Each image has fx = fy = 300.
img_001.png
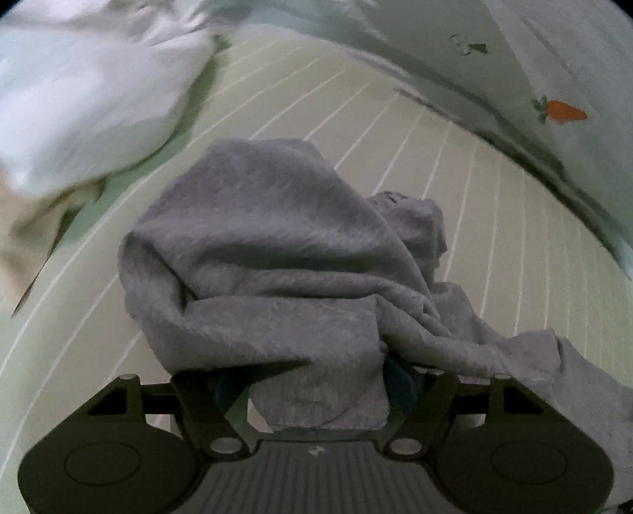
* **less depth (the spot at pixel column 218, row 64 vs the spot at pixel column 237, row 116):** spot at pixel column 237, row 116
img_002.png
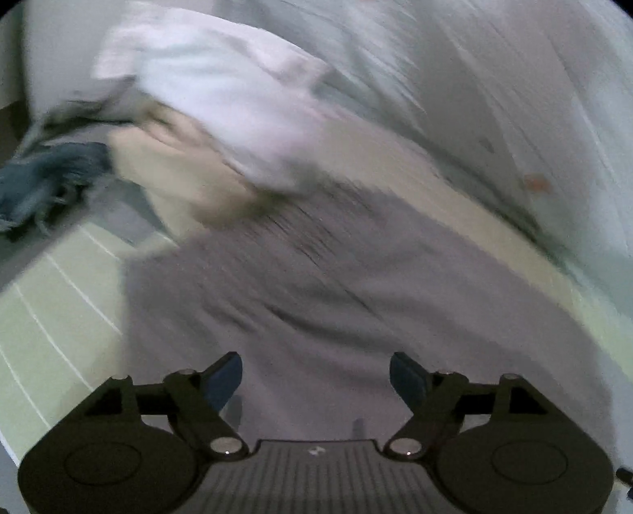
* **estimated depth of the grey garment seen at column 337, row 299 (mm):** 250
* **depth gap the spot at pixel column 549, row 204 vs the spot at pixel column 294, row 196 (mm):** 101
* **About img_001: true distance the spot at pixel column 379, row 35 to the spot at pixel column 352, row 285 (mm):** 369
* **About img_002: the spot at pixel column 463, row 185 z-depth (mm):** 492
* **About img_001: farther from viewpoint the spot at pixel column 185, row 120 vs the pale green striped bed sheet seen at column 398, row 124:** pale green striped bed sheet seen at column 398, row 124
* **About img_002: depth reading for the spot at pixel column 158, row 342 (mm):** 181
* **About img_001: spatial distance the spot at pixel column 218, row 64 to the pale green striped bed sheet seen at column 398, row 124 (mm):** 229
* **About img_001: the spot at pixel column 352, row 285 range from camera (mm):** 118
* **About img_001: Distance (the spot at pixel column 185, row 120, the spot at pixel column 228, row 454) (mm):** 272
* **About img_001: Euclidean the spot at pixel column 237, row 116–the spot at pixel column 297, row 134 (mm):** 61
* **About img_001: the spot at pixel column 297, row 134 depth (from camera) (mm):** 252
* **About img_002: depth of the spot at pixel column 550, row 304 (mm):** 349
